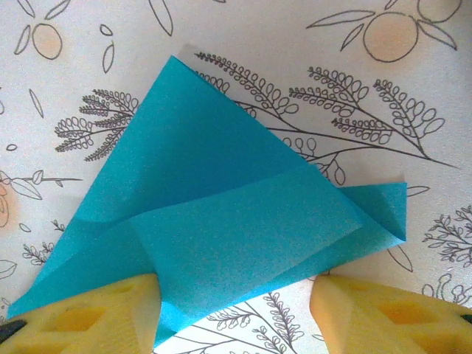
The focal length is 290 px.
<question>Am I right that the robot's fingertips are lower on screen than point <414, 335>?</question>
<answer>No.</answer>
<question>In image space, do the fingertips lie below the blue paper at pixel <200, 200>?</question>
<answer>Yes.</answer>
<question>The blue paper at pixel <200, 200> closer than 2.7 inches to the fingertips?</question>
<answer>Yes.</answer>
